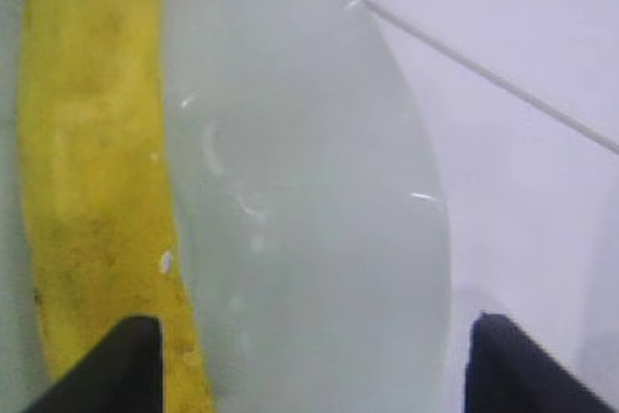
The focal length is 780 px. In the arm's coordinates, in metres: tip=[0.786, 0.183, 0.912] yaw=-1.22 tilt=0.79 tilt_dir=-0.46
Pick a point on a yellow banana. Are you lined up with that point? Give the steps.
Yellow banana: pixel (98, 208)
Spot straight below the gripper: (81, 332)
Offset right in the picture ≈ 0.003 m
Offset up in the picture ≈ 0.032 m
Picture right, in the arm's axes = (cos(yaw), sin(yaw)) = (cos(-1.22), sin(-1.22)) = (0.344, -0.939)
Picture up, in the arm's axes = (-sin(yaw), cos(yaw)) = (0.939, 0.344)
Move = offset right × picture right + offset up × picture up = 0.003 × (0.344, -0.939) + 0.032 × (0.939, 0.344) = (0.031, 0.008) m
Target = tip + move = (0.786, 0.183) + (0.031, 0.008) = (0.817, 0.191) m
Distance to move = √(0.031² + 0.008²) = 0.032 m
Lined up (within 0.02 m)? 0.032 ≥ 0.02, so no
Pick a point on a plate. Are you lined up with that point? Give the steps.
Plate: pixel (313, 216)
Spot straight below the gripper: (81, 332)
Offset right in the picture ≈ 0.081 m
Offset up in the picture ≈ 0.034 m
Picture right, in the arm's axes = (cos(yaw), sin(yaw)) = (cos(-1.22), sin(-1.22)) = (0.344, -0.939)
Picture up, in the arm's axes = (-sin(yaw), cos(yaw)) = (0.939, 0.344)
Move = offset right × picture right + offset up × picture up = 0.081 × (0.344, -0.939) + 0.034 × (0.939, 0.344) = (0.060, -0.064) m
Target = tip + move = (0.786, 0.183) + (0.060, -0.064) = (0.846, 0.119) m
Distance to move = √(0.060² + (-0.064)²) = 0.088 m
Lined up (within 0.02 m)? 0.088 ≥ 0.02, so no
